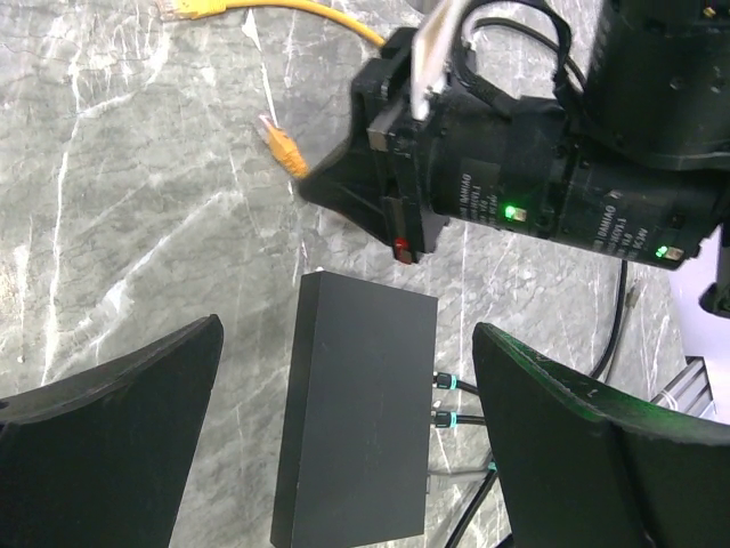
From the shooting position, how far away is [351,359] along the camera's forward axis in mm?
273

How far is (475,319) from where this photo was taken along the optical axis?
384mm

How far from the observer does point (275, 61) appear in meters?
0.295

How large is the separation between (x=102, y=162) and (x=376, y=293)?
17.1 centimetres

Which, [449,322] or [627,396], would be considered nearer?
[627,396]

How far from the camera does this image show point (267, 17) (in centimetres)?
29.4

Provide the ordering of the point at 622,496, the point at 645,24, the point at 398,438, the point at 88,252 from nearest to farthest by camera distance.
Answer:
1. the point at 622,496
2. the point at 645,24
3. the point at 88,252
4. the point at 398,438

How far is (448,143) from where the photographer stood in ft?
0.620

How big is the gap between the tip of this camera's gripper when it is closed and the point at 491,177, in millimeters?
90

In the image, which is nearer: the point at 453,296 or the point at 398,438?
the point at 398,438

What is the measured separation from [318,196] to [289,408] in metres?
0.129

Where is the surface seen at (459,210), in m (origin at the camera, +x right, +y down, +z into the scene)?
(0.043, -0.030, 0.202)

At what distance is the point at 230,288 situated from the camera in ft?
0.850

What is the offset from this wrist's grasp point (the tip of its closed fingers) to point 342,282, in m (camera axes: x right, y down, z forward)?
(-0.007, -0.014, 0.126)

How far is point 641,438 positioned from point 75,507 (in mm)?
90

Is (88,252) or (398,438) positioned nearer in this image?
(88,252)

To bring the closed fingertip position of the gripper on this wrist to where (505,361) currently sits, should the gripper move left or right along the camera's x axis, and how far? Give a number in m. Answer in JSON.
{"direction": "right", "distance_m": 0.042}

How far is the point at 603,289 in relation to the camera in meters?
0.528

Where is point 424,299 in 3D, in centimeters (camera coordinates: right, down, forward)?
(4.3, 1.6, 31.6)

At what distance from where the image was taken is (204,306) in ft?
0.816

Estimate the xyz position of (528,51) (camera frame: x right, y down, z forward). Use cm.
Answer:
(18.2, -24.8, 48.9)

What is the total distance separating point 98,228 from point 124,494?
6.69 inches

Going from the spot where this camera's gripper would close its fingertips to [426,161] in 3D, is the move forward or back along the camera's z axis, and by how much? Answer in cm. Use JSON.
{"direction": "forward", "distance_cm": 3.9}

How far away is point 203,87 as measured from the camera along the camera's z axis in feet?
0.863

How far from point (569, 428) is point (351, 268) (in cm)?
24.1

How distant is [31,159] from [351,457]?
22.8cm

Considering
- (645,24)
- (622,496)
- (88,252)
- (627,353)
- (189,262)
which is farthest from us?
(627,353)
